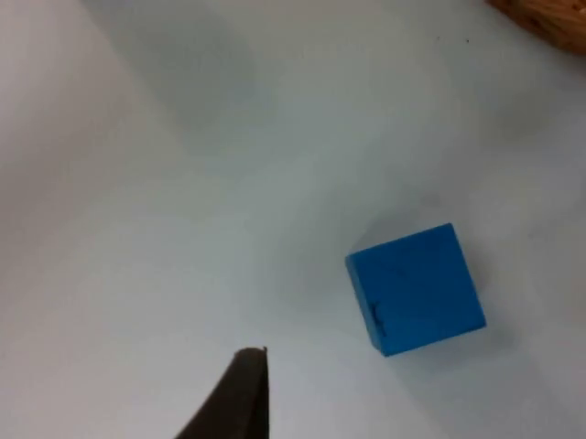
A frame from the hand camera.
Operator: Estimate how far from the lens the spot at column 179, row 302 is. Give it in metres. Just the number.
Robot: 0.301
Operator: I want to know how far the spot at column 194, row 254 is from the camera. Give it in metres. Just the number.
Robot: 0.303
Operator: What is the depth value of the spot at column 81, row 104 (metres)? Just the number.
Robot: 0.312
